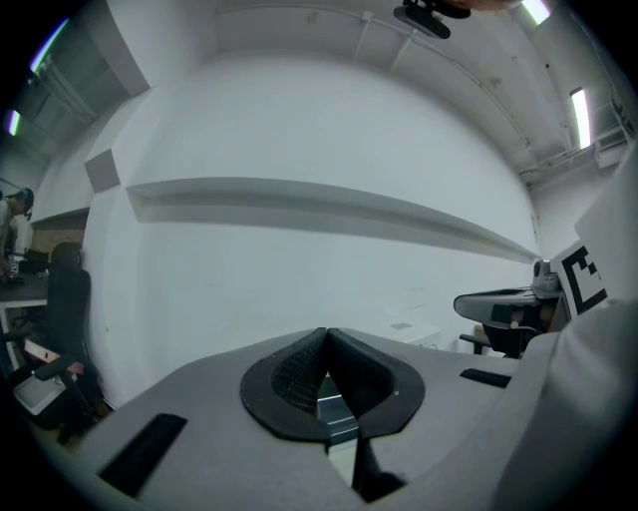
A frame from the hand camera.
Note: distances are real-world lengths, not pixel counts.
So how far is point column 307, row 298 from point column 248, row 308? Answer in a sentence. The 3D distance between point column 307, row 298 and point column 248, row 308 comes to 26.3 cm.
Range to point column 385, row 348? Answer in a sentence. The picture puts point column 385, row 348 at a depth of 6.8 cm.
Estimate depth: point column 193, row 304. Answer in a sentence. In camera coordinates, point column 193, row 304 has a depth of 54.7 cm.
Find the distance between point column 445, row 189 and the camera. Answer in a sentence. Seen from the camera, point column 445, row 189 lies at a depth of 71.1 cm.
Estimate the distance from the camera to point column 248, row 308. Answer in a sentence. From the look of it, point column 248, row 308 is 59.7 cm from the camera.
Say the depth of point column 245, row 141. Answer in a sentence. Measured from the camera, point column 245, row 141 is 52.3 cm away.
